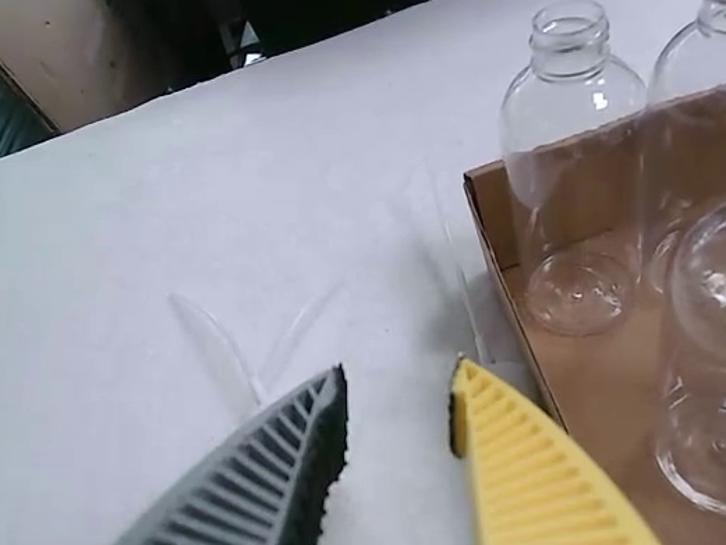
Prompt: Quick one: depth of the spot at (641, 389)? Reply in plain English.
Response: 20.6 centimetres, roughly.

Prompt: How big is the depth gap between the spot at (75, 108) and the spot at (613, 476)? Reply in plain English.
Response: The spot at (75, 108) is 75.5 centimetres farther back.

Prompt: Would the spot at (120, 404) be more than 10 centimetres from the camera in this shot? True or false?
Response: true

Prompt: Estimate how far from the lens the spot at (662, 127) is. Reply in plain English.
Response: It's roughly 17.6 centimetres from the lens.

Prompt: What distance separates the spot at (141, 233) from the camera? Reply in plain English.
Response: Approximately 34.7 centimetres.

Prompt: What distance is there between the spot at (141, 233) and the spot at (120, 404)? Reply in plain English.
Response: The distance is about 10.8 centimetres.

